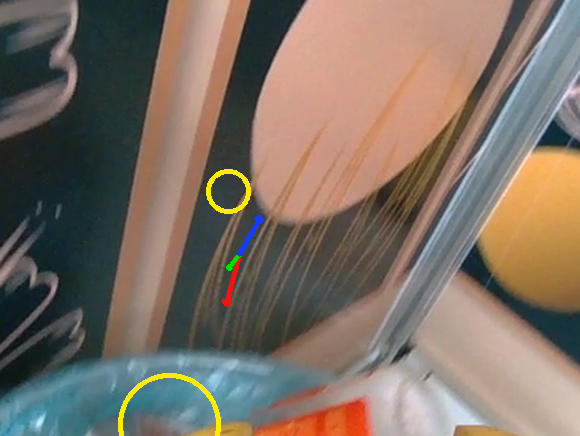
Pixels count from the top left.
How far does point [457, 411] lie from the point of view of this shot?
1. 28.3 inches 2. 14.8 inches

1. 28.3 inches

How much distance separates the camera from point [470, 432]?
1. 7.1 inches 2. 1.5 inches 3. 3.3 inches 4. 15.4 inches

3. 3.3 inches

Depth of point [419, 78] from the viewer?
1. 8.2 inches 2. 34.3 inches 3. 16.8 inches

3. 16.8 inches

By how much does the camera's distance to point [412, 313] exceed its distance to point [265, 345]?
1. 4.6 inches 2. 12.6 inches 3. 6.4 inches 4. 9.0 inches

4. 9.0 inches

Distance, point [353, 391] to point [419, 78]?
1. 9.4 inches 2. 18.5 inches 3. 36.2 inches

1. 9.4 inches

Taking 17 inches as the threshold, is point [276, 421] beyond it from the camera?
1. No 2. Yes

1. No

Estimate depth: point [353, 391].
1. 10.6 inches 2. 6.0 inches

1. 10.6 inches

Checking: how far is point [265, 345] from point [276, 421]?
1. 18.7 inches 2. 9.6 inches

2. 9.6 inches

